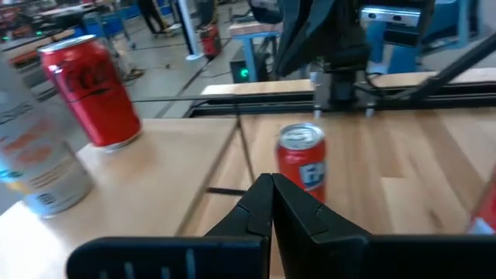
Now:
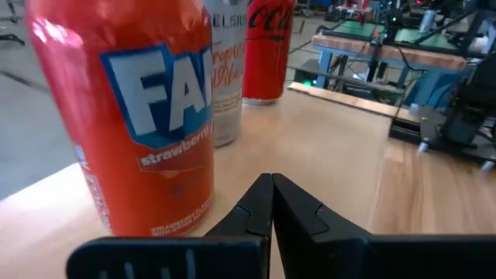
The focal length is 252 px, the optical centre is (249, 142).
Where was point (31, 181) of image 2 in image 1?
out of view
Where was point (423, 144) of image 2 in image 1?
[317, 111]
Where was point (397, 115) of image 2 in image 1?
[298, 88]
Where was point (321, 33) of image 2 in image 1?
[236, 22]
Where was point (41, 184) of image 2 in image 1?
out of view
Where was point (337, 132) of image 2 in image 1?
[183, 152]
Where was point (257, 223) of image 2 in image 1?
on the gripper
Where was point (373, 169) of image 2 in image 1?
[199, 180]
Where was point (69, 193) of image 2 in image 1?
out of view
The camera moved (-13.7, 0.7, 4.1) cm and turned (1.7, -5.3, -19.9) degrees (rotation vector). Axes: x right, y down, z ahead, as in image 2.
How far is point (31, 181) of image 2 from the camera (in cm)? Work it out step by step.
Same point in image 1: out of view, so can't triangulate
Depth by eye ≈ 151.5 cm
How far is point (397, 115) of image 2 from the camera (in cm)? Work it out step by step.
Same point in image 1: (298, 88)
Lens distortion: small
Corrected for the turn = (298, 88) rotated by (-1.7, 5.3, 19.9) degrees = (337, 119)
Shift in x = 337 − 397 = -60 px
Pixels from centre = 337 − 249 = 88 px
Depth = (focal length × move right − pixels from centre × move ahead) / shift = (252 × (-13.7) − 88 × 4.1) / (-60) = (-3452.4 − 360.8) / (-60) = -3813.2 / (-60) = 63.6 cm
